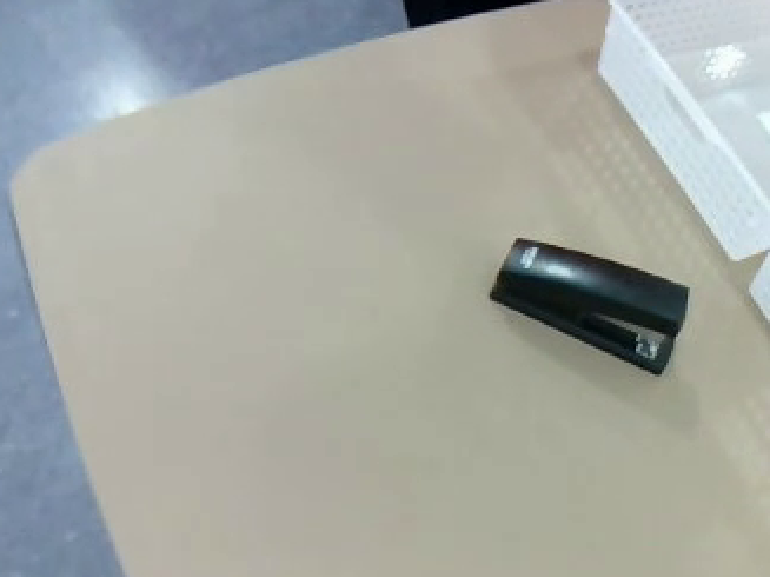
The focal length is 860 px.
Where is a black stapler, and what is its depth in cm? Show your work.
Location: (620, 309)
Edge pixels: (505, 264), (677, 333)
Span in the image = √((677 - 505)² + (333 - 264)²) = 185 px
Actual span ≈ 11.0 cm
Depth = focal length × actual span / span in the image = 860 × 11.0 / 185 = 51.1 cm
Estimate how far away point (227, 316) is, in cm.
49.9
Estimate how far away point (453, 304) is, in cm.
52.8
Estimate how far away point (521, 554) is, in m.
0.472
